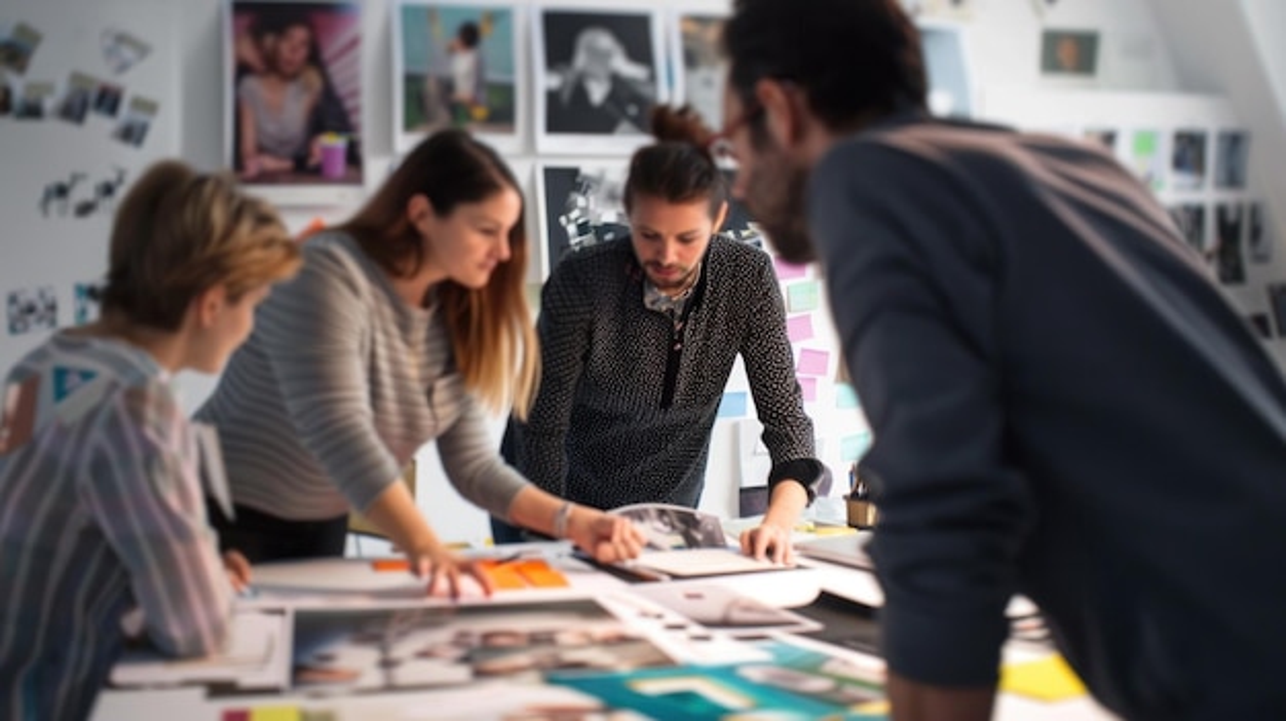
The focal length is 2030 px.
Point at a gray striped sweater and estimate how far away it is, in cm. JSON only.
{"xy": [346, 397], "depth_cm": 298.0}
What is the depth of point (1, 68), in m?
4.522
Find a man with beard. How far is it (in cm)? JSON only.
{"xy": [664, 352], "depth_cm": 376.0}
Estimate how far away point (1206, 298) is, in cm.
216.3
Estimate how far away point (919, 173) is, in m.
2.113
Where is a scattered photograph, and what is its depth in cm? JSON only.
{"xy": [461, 646], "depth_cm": 269.9}
